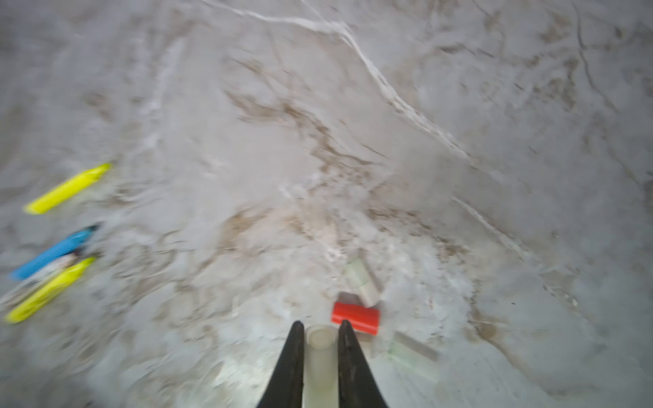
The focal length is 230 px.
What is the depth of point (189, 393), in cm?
21.8
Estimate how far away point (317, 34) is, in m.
0.25
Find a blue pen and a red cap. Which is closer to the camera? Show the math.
Blue pen: pixel (66, 245), depth: about 26.4 cm
Red cap: pixel (364, 318), depth: about 18.3 cm
Comparison: 18.3 < 26.4
Answer: red cap
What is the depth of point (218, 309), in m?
0.23
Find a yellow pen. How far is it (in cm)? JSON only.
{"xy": [87, 177], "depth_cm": 27.7}
